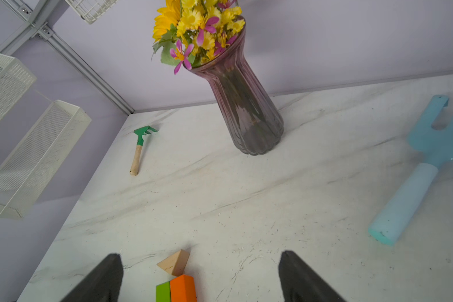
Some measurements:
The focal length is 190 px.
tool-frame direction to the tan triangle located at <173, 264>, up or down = down
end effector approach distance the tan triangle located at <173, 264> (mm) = 154
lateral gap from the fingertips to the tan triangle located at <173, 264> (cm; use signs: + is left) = 4.4
